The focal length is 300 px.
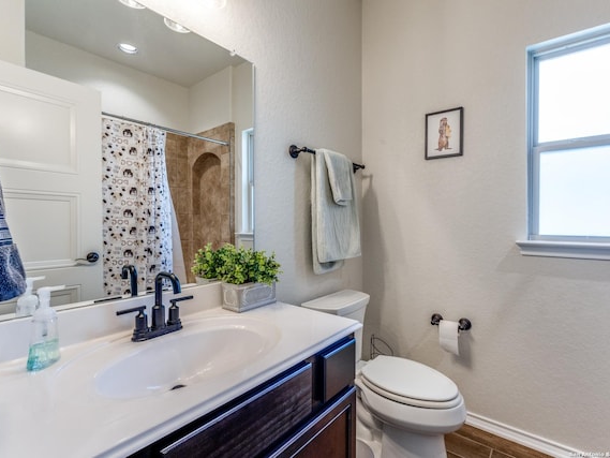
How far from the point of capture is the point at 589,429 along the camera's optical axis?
1.32 metres

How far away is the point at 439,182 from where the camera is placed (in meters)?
1.70

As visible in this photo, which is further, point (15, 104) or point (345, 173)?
point (345, 173)

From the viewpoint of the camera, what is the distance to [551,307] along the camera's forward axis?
139 cm

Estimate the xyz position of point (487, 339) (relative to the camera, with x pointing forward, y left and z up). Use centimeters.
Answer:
(156, -98, -60)

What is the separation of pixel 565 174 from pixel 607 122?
27cm

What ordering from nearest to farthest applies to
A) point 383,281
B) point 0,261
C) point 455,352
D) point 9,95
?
point 0,261 < point 9,95 < point 455,352 < point 383,281

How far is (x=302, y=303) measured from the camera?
1559mm

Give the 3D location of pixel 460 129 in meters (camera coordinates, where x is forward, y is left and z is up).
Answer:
(1.61, -0.86, 0.55)

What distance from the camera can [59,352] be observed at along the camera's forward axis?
769 millimetres

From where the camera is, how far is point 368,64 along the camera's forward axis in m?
1.98

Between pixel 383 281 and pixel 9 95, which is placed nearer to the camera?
pixel 9 95

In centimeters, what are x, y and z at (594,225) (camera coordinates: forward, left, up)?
(136, -138, 2)

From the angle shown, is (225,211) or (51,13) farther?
(225,211)

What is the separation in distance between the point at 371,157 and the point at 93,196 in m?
1.55

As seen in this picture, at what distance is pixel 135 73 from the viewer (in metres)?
1.03

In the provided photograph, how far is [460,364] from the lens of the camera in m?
1.66

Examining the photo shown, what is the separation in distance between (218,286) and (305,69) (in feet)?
3.94

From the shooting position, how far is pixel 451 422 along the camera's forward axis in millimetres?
1119

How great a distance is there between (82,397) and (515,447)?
1.89m

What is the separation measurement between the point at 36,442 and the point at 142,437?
144 millimetres

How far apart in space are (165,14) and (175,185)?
60cm

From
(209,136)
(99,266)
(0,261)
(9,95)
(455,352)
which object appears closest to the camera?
(0,261)
